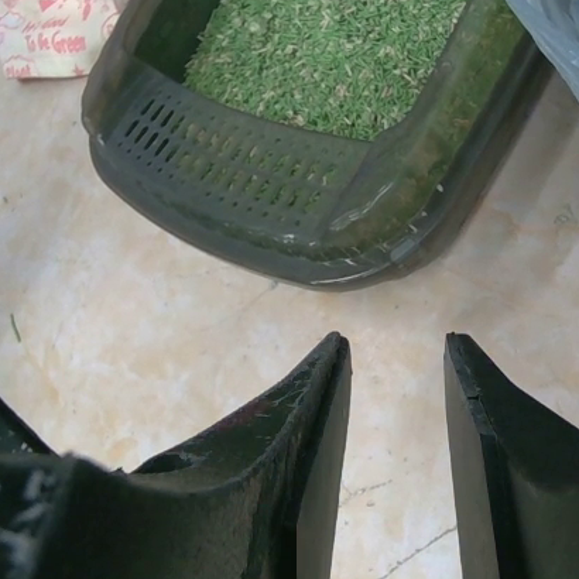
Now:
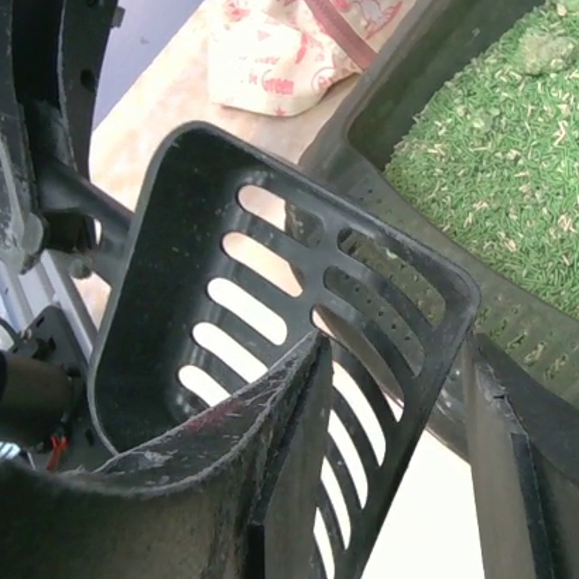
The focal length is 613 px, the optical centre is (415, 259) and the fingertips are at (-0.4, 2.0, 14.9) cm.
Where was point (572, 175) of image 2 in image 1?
[339, 50]
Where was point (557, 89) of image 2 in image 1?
out of view
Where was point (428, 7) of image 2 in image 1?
out of view
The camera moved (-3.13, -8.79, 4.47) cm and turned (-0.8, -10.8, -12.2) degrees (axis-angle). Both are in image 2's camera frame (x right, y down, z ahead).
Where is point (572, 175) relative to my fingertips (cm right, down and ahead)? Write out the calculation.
Same point in image 1: (339, 50)
Lens distortion: small
Without the rotation = (339, 50) rotated by (0.8, 10.8, 12.2) degrees = (501, 41)
Parallax in y = 41 - 175 = -134 px
Pixels from centre = 41 - 259 = -218 px
Depth = (focal length × move down - pixels from centre × move ahead) / parallax = (613 × (-8.79) - (-218) × 4.47) / (-134) = (-5388.27 - (-974.46)) / (-134) = -4413.81 / (-134) = 32.9 cm
Right of the camera = (x - centre x) × depth / focal length = (572 - 415) × 32.9 / 613 = 8.4 cm
Down from the camera = (y - centre y) × depth / focal length = (175 - 259) × 32.9 / 613 = -4.5 cm
Offset = (right, down, depth) - fingertips = (8.4, -4.5, 32.9) - (-0.4, 2.0, 14.9) = (8.8, -6.5, 18.0) cm
Between the fingers? no
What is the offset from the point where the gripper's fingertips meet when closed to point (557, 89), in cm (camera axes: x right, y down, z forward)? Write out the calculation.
Same point in image 1: out of view, so can't triangulate
Depth ≈ 35.0 cm
Right of the camera = (x - centre x) × depth / focal length = (557 - 415) × 35.0 / 613 = 8.1 cm
Down from the camera = (y - centre y) × depth / focal length = (89 - 259) × 35.0 / 613 = -9.7 cm
Offset = (right, down, depth) - fingertips = (8.1, -9.7, 35.0) - (-0.4, 2.0, 14.9) = (8.5, -11.7, 20.1) cm
Between the fingers? no
